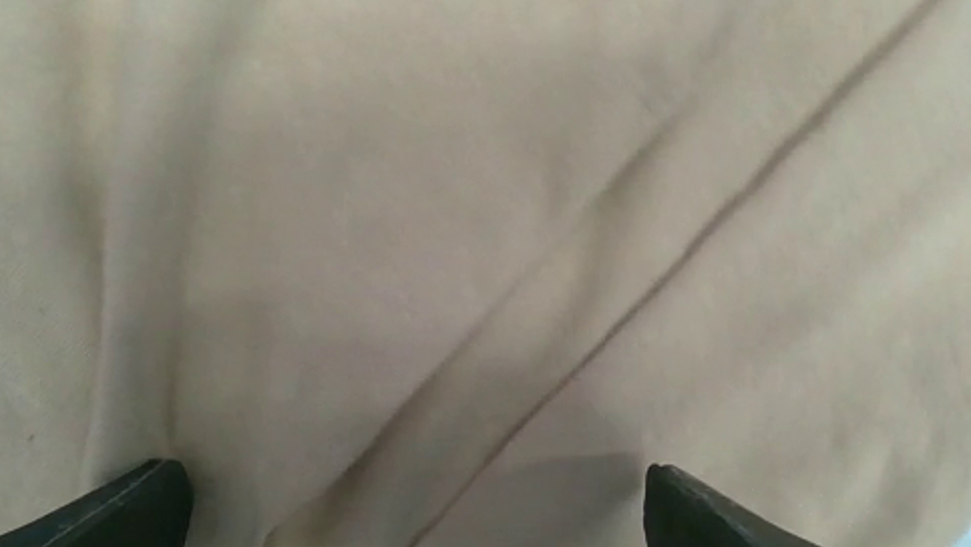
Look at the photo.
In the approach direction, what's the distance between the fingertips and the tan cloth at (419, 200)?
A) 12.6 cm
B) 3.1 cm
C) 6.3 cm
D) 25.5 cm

B)

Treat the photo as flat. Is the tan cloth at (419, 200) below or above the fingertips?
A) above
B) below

A)

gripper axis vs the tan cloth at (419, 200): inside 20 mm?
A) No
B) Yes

A)

